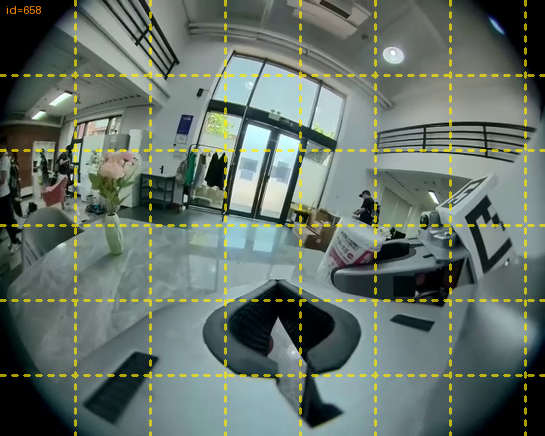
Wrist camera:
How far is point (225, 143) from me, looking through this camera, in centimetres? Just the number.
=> 266
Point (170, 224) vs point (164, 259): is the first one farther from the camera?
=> Yes.
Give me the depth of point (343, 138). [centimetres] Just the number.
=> 297
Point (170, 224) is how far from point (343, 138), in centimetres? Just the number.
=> 443
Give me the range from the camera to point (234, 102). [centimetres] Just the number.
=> 238
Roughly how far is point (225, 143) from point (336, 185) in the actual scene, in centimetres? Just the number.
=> 305
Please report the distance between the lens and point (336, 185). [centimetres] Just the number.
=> 330
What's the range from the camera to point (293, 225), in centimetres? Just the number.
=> 324
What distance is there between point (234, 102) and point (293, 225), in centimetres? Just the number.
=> 340
